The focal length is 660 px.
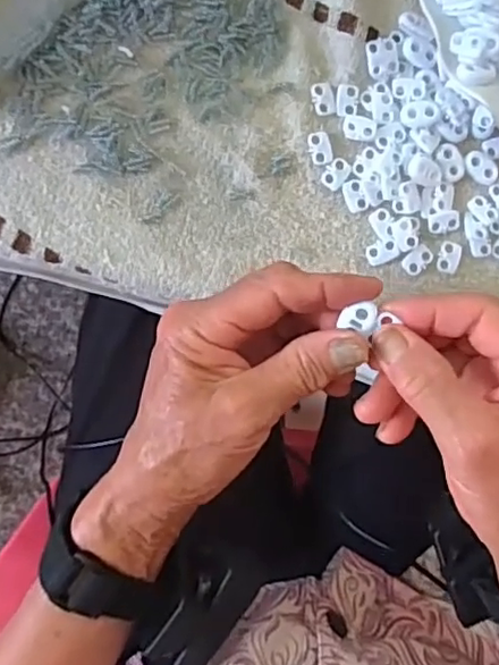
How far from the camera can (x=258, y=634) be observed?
1.184 feet

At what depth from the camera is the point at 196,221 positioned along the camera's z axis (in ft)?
1.204

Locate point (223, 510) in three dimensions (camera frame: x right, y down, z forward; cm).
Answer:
(-1.7, 13.3, 53.3)

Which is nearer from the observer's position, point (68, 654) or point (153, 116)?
point (68, 654)

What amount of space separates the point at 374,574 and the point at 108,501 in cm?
18.2

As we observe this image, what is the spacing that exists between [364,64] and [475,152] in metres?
0.083

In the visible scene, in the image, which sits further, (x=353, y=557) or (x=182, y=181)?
(x=353, y=557)

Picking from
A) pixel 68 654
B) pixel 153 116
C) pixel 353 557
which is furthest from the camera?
pixel 353 557

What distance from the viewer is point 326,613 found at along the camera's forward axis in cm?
37.6

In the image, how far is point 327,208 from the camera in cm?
36.9

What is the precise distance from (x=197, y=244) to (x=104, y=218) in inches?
2.03

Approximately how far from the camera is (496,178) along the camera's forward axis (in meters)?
0.368

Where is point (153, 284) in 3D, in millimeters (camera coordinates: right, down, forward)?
(-51, -29, 370)

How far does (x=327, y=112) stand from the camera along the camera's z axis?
0.362m

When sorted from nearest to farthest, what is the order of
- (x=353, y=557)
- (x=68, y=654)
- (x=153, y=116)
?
(x=68, y=654) < (x=153, y=116) < (x=353, y=557)

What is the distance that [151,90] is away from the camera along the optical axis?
356 millimetres

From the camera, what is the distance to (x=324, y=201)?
36.9cm

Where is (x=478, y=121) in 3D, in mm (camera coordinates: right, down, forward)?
(133, -123, 363)

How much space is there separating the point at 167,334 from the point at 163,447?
47mm

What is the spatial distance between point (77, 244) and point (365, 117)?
0.572 feet

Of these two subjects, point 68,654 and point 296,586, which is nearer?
point 68,654

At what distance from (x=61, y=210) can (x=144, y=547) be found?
0.177 metres

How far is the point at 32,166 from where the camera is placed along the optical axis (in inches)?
14.14
